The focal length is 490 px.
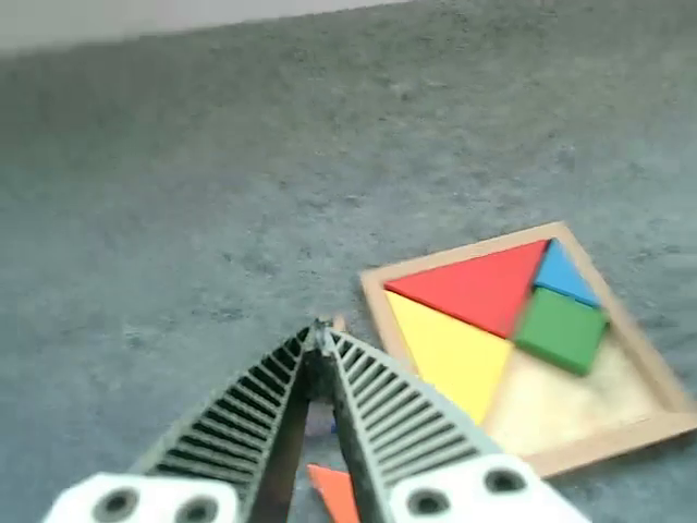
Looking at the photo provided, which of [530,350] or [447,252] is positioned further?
[447,252]

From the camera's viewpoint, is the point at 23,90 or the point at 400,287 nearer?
the point at 400,287

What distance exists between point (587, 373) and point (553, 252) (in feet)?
0.226

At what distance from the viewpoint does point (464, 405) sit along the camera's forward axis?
227mm

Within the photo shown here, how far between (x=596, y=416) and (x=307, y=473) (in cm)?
13.3

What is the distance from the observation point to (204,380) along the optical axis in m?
0.254

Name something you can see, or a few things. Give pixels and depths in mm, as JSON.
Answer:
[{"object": "yellow triangle", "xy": [450, 356], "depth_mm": 242}, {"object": "red triangle", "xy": [479, 284], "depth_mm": 263}, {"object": "small blue triangle", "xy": [566, 274], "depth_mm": 262}, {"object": "square wooden tray", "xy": [380, 289], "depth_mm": 268}, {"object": "green square", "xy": [561, 329], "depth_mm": 244}]

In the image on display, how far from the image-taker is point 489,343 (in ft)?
0.799

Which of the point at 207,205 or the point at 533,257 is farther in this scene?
the point at 207,205

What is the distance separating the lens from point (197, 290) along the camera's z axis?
0.287 m

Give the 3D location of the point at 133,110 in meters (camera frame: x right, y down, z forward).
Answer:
(-0.173, -0.121, 0.397)

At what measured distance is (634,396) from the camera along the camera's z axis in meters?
0.228

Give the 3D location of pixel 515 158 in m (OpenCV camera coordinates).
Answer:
(0.110, -0.068, 0.326)

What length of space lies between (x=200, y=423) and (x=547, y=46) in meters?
0.411

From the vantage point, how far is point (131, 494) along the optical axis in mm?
72

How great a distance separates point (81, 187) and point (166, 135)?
0.071 metres

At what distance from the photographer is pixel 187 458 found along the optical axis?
0.083m

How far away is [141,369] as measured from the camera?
0.261 m
